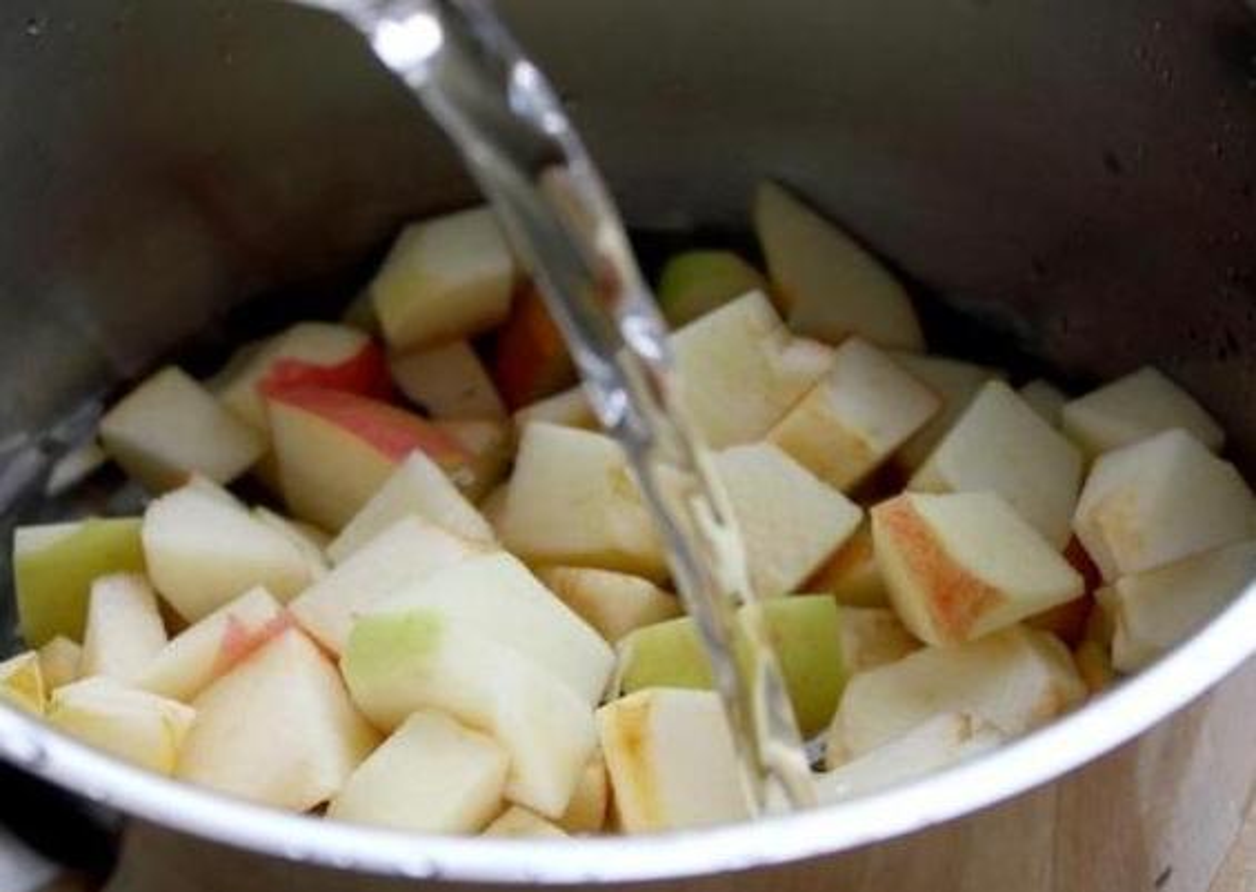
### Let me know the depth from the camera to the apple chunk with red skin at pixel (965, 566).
About 55.4 cm.

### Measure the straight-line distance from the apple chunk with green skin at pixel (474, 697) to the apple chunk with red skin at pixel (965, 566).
About 7.5 cm.

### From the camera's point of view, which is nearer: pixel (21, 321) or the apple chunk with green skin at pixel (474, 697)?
The apple chunk with green skin at pixel (474, 697).

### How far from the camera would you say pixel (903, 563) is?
About 56.1 cm.

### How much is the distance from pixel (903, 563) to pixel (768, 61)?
About 10.7 cm.

